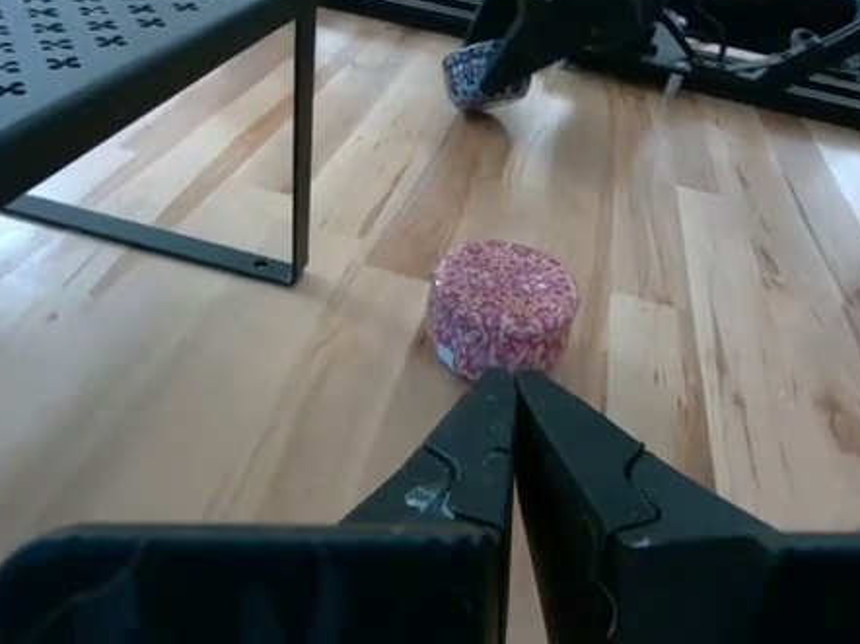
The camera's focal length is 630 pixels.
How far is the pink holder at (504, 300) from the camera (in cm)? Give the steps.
Actual size ≈ 6.1 cm
Opposite edges: (429, 310), (576, 310)
Size in the image = 576 − 429 = 147 px
Depth = focal length × actual size ÷ size in the image = 630 × 6.1 ÷ 147 = 26.1 cm
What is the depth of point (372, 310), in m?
0.298
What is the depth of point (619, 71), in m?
0.604
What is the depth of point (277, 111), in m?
0.434
